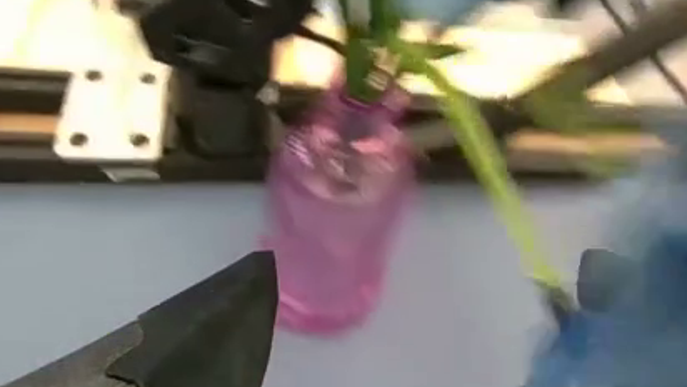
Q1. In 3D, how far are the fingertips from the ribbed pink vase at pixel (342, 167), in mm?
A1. 109 millimeters

